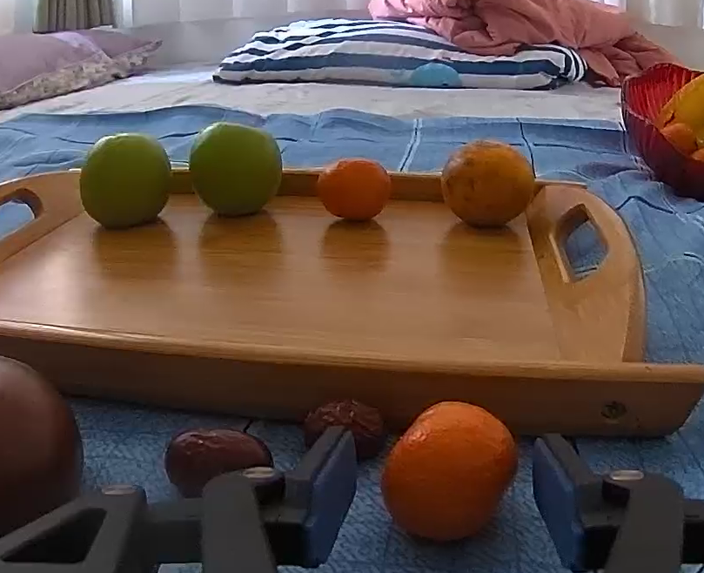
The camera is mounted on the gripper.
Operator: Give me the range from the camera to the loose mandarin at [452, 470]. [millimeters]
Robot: 148 mm
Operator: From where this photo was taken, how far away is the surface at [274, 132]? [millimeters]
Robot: 651 mm
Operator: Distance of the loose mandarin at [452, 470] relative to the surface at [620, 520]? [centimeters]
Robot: 6.7 cm
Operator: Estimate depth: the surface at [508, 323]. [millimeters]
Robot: 261 mm
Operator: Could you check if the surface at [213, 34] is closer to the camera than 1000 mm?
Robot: No
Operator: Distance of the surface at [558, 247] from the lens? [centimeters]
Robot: 32.0 cm
